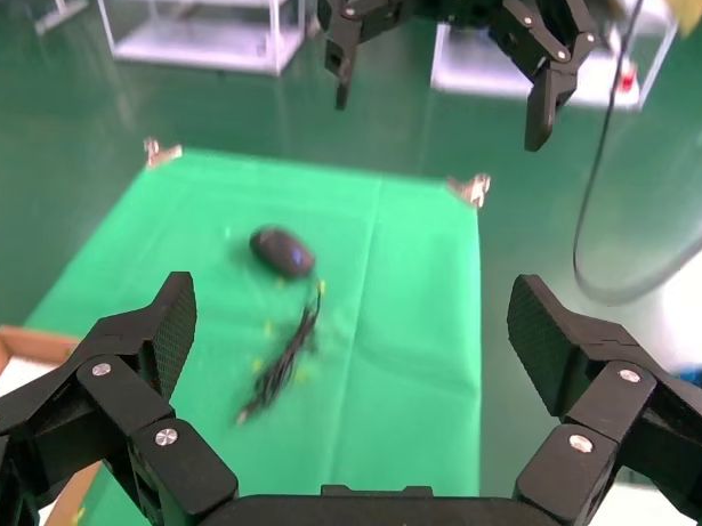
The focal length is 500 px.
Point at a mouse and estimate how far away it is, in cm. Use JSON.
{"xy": [281, 252], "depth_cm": 64.5}
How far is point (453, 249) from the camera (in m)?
0.685
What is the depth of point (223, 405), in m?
0.538
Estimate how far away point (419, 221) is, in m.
0.717
